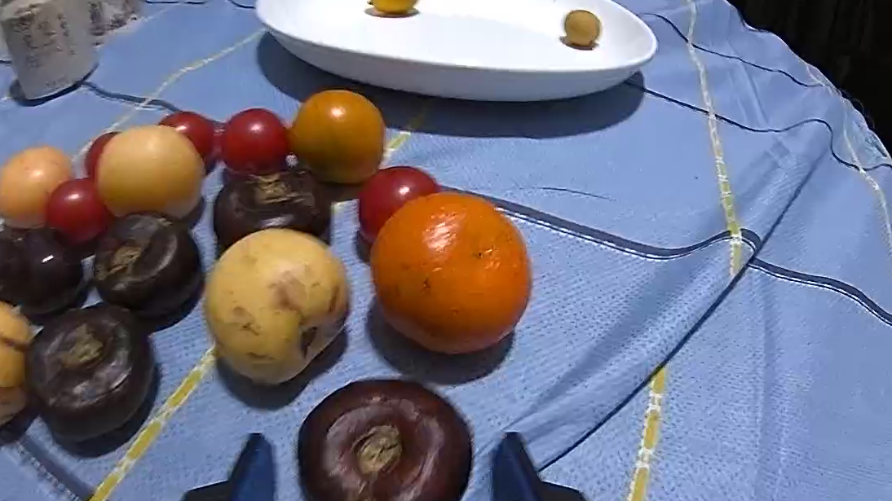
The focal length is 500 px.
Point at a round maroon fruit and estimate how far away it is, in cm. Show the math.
Location: (385, 451)
Edges: (298, 462), (471, 462)
Apparent size = 471 - 298 = 173 px
Physical size ≈ 4.0 cm
Depth = focal length × physical size / apparent size = 500 × 4.0 / 173 = 11.6 cm
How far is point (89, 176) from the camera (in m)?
0.183
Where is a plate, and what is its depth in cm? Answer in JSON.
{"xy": [480, 36], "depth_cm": 29.6}
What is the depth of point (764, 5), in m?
0.726
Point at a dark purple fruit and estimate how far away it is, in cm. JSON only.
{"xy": [90, 366], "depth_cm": 12.3}
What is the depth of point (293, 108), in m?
0.240
